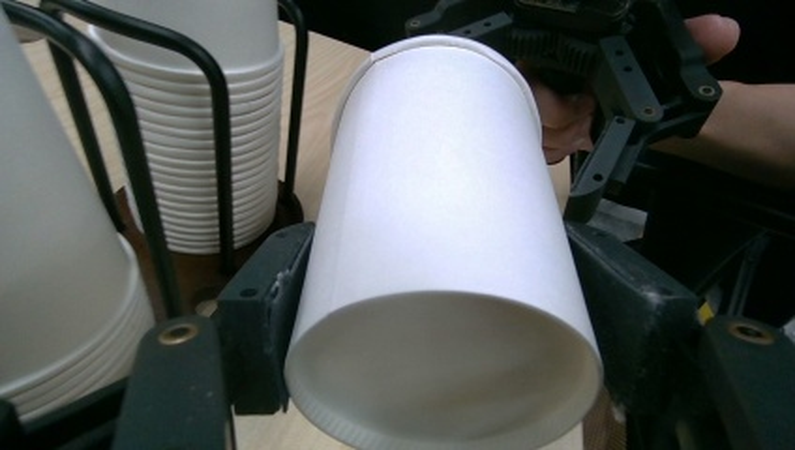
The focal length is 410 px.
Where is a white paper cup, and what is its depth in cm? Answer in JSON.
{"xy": [443, 357], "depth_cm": 7.1}
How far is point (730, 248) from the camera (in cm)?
38.3
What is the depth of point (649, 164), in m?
0.365
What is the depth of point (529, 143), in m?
0.091
